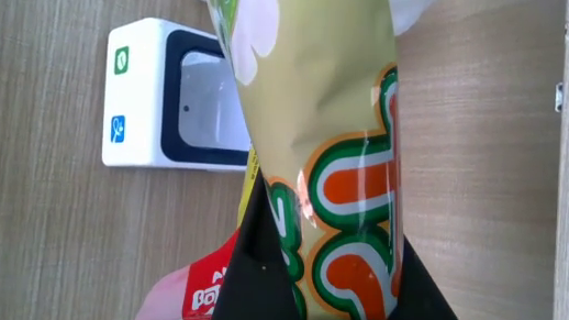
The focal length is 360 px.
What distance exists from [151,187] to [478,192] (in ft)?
1.208

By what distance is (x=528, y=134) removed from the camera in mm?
403

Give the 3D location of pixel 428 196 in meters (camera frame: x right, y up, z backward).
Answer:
(0.188, -0.048, -0.468)

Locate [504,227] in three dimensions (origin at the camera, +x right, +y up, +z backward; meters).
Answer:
(0.249, -0.076, -0.406)

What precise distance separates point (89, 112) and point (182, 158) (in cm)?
7.6

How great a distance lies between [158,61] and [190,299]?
16.2 centimetres

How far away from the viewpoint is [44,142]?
0.222m

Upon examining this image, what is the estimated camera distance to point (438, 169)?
18.23 inches

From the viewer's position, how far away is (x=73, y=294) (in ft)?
0.772

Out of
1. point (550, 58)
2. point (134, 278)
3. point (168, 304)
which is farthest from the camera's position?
point (550, 58)

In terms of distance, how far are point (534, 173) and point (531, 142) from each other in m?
0.034

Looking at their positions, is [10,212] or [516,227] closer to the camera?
[10,212]

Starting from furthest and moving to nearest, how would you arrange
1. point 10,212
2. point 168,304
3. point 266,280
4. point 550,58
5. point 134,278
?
point 550,58 → point 134,278 → point 10,212 → point 168,304 → point 266,280

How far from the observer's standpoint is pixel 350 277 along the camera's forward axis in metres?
0.063

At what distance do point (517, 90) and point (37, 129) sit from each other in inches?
18.41

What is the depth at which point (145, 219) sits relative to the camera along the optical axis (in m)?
0.271

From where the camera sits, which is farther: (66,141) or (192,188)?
(192,188)

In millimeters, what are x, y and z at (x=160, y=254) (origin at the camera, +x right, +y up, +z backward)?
(-99, -76, -281)

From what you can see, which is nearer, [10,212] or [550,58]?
[10,212]

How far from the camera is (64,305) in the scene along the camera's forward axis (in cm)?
23.1

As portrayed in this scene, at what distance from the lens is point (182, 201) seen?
0.966 ft

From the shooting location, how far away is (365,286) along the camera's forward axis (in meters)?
0.063

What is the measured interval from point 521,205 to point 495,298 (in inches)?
4.29
